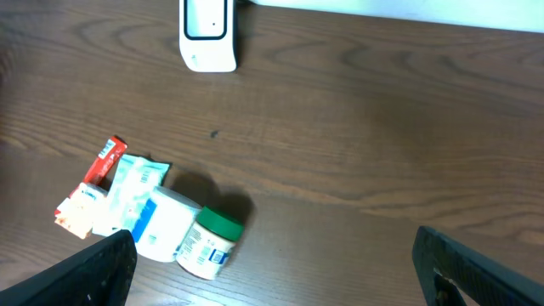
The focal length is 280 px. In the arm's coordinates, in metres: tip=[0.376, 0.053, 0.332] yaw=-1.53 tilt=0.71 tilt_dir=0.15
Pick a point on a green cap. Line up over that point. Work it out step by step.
Green cap: pixel (218, 222)
Spot straight below the gripper: (289, 236)
Gap right in the image ≈ -0.095 m
Gap up in the image ≈ 0.018 m
Image right, in the arm's axes = (cos(yaw), sin(yaw)) = (cos(-1.53), sin(-1.53)) = (0.041, -0.999)
Image up, in the arm's axes = (-sin(yaw), cos(yaw)) = (0.999, 0.041)
Move = gap right × image right + gap up × image up = -0.095 × (0.041, -0.999) + 0.018 × (0.999, 0.041) = (0.014, 0.096) m
Target = tip + move = (0.376, 0.053) + (0.014, 0.096) = (0.390, 0.149) m
Distance to move = √(0.014² + 0.096²) = 0.097 m
Lined up before the move (within 0.02 m)? 0.097 ≥ 0.02, so no
